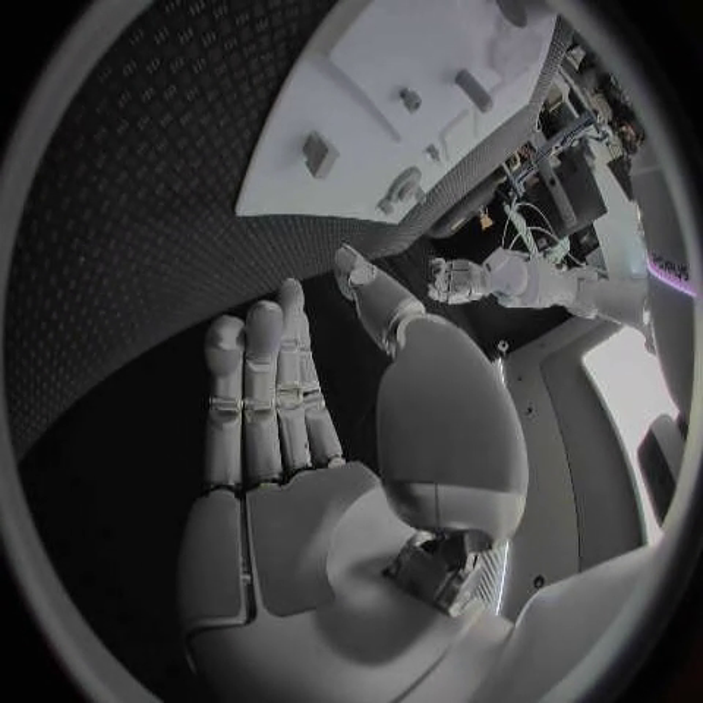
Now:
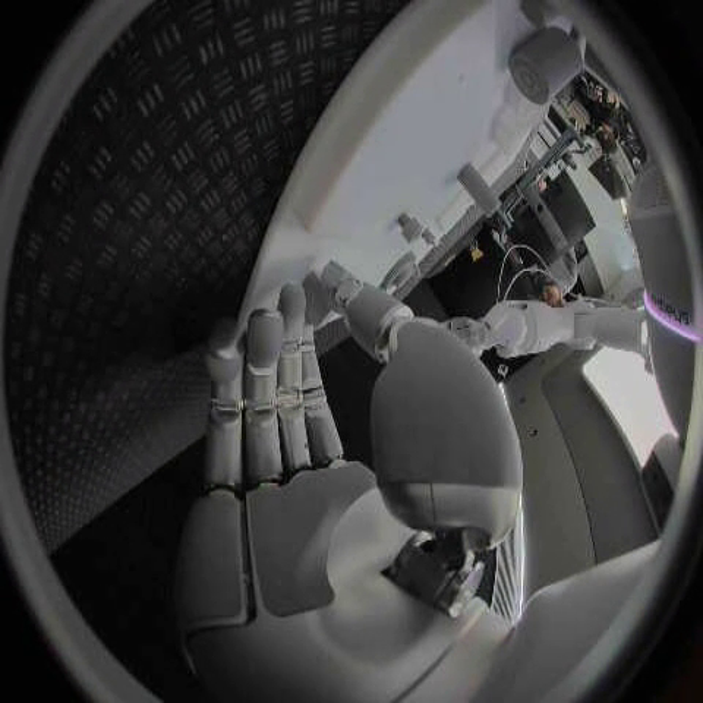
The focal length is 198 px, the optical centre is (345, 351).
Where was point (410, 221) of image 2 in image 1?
[410, 92]
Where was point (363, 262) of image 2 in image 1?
[370, 147]
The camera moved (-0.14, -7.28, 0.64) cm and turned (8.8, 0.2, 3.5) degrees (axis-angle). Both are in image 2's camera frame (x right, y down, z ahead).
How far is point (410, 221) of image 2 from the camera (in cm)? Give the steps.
Same point in image 1: (410, 92)
Lens distortion: too large to triangulate
Depth ≈ 10.4 cm
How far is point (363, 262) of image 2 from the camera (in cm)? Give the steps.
Same point in image 1: (370, 147)
Lens distortion: too large to triangulate
Depth ≈ 17.0 cm
